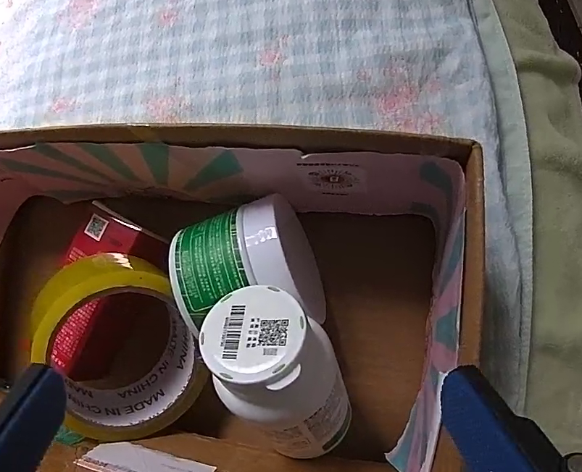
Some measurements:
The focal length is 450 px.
The spot at [207, 188] vs the spot at [441, 6], which is nearer the lens? The spot at [207, 188].
How far into the scene is the spot at [422, 116], counting from the camera? About 24.4 cm.
In this picture, how far from the camera is the spot at [385, 295]? About 22.3 cm.
Camera-to-spot at [146, 16] range? About 29.5 cm.
